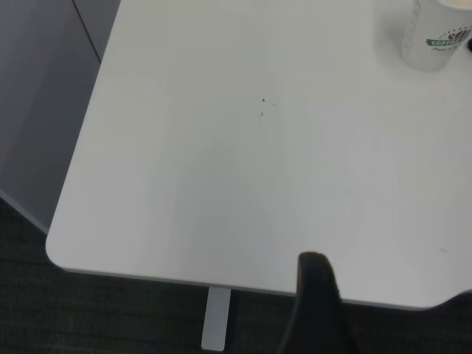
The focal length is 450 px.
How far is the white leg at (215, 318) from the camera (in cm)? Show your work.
True span ≈ 6.3 cm
Edge pixels: (205, 317), (227, 320)
Span in pixels = √((227 − 205)² + (320 − 317)²) = 22 px
Distance from the camera = focal length × true span / span in pixels = 450 × 6.3 / 22 = 128.9 cm
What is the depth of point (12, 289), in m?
1.368
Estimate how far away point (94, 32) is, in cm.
109.8
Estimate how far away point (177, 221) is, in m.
0.520
